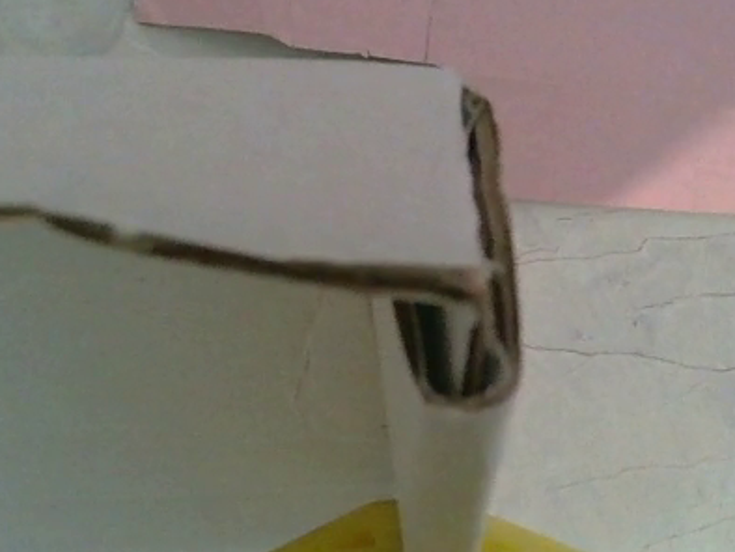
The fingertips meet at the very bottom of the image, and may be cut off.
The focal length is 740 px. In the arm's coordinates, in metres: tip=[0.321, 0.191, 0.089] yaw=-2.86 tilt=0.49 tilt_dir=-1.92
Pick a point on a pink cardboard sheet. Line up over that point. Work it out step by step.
Pink cardboard sheet: at (734, 17)
Spot straight below the gripper: (321, 406)
Offset right in the picture ≈ 0.107 m
Offset up in the picture ≈ 0.092 m
Picture right, in the arm's axes = (cos(yaw), sin(yaw)) = (cos(-2.86), sin(-2.86)) = (-0.961, -0.278)
Picture up, in the arm's axes = (-sin(yaw), cos(yaw)) = (0.278, -0.961)
Move = offset right · picture right + offset up · picture up = 0.107 · (-0.961, -0.278) + 0.092 · (0.278, -0.961) = (-0.077, -0.118) m
Goal = tip + move = (0.321, 0.191) + (-0.077, -0.118) = (0.244, 0.073) m
Length of the move = √((-0.077)² + (-0.118)²) = 0.141 m
Lined up before moving (within 0.02 m)? 0.141 ≥ 0.02, so no
